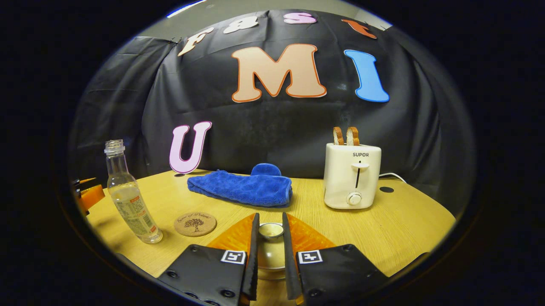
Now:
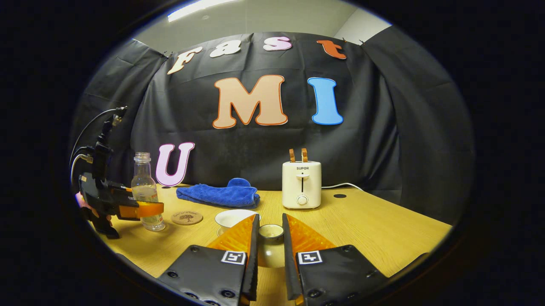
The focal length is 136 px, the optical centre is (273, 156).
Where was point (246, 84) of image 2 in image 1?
[271, 53]
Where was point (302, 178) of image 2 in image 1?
[359, 169]
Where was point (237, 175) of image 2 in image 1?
[264, 159]
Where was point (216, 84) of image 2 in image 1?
[234, 54]
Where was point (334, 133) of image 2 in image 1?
[380, 112]
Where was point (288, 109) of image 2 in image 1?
[326, 80]
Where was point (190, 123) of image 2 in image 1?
[205, 100]
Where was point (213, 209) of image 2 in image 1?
[231, 209]
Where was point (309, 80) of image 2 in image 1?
[345, 51]
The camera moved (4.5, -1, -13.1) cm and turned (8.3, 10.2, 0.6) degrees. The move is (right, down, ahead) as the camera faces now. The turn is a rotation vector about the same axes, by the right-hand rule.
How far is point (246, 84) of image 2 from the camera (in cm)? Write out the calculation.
Same point in image 1: (271, 53)
Lens distortion: too large to triangulate
Depth by eye ≈ 60.1 cm
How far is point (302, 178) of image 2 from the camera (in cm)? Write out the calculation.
Same point in image 1: (359, 169)
Lens distortion: too large to triangulate
Depth by eye ≈ 40.4 cm
